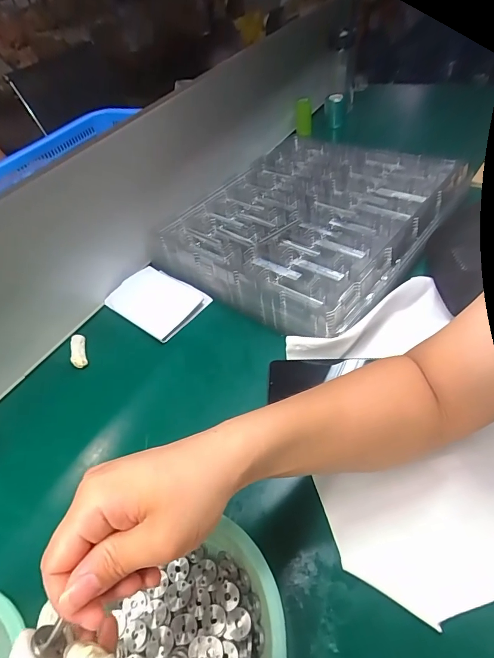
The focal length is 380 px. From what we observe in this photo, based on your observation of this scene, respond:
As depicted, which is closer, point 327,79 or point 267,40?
point 267,40

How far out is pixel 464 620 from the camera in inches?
11.95

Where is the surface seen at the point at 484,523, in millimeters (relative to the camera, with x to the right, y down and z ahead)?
(215, 177, 343)

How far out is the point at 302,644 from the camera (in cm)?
31.1

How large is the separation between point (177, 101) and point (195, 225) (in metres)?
0.20

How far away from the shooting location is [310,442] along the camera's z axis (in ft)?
0.94

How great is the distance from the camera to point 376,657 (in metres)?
0.30

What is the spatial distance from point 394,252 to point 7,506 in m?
0.58

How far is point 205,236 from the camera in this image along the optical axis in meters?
0.65

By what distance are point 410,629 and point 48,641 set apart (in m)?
0.27

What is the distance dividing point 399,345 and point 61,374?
471 millimetres

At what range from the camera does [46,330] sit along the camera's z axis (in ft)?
2.08

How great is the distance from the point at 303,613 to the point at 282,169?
2.350ft

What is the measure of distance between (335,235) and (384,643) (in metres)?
0.50

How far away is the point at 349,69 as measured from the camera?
3.464ft

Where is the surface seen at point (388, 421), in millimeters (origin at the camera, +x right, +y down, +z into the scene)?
(122, 80, 326)

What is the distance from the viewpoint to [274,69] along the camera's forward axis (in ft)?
2.72

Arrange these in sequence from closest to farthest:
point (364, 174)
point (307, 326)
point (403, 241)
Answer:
point (307, 326) → point (403, 241) → point (364, 174)

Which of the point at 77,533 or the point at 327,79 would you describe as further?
the point at 327,79

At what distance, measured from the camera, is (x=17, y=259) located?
1.768 feet

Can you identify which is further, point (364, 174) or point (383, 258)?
point (364, 174)

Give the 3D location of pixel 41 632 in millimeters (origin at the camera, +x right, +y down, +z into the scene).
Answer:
(-121, 179, 223)

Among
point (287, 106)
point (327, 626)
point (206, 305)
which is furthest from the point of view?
point (287, 106)
